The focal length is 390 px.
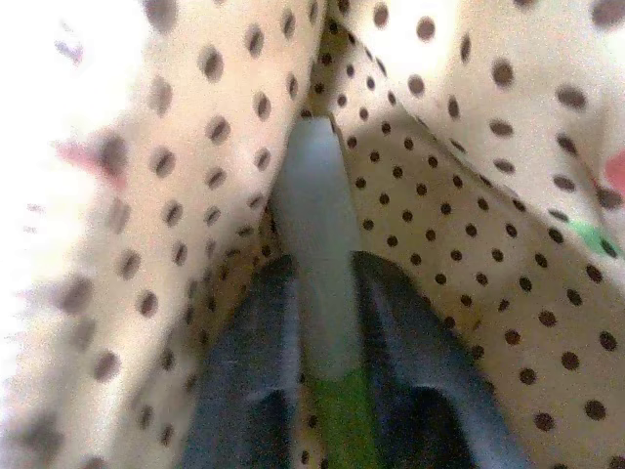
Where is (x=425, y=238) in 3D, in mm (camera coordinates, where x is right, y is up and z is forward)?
(35, -1, 113)

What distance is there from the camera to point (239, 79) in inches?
2.57

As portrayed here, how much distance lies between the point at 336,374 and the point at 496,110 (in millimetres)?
69

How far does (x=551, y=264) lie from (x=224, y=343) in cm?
7.9

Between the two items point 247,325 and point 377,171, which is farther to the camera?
point 377,171

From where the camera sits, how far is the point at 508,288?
0.329 ft

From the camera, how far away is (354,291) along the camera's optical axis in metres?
0.093

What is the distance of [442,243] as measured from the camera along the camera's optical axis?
0.362ft

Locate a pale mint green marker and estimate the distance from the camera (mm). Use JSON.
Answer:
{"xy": [312, 195], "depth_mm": 104}

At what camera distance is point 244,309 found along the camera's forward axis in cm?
7.1

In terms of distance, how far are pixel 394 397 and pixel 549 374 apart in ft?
0.164

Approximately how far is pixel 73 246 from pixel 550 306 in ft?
0.332

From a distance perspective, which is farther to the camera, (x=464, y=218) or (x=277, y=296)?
(x=464, y=218)

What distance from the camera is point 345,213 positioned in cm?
10.3

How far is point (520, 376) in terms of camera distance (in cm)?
9.2

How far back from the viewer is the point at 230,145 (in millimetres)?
70

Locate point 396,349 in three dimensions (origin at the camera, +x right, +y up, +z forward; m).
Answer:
(0.015, -0.019, 0.065)

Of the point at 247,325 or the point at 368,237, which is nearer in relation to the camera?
the point at 247,325
